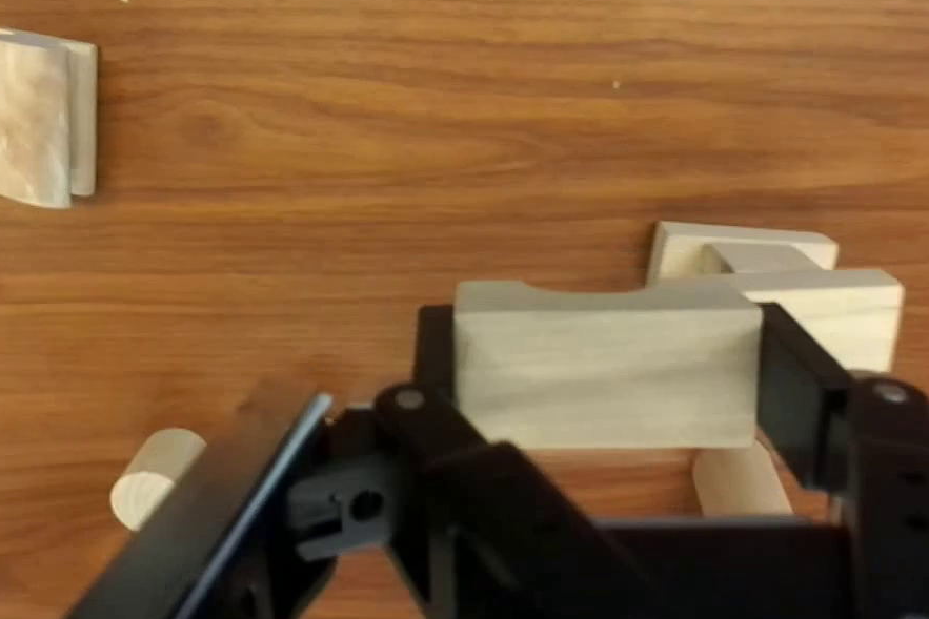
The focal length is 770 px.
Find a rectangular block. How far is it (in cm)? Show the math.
Position in the image: (596, 370)
Opposite edges: (606, 294), (607, 447)
Size in the image = √((607 - 606)² + (447 - 294)²) = 153 px
True size ≈ 3.1 cm
Distance = focal length × true size / size in the image = 770 × 3.1 / 153 = 15.6 cm
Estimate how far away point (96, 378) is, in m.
0.307
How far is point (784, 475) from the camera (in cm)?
31.6
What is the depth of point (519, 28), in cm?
25.9
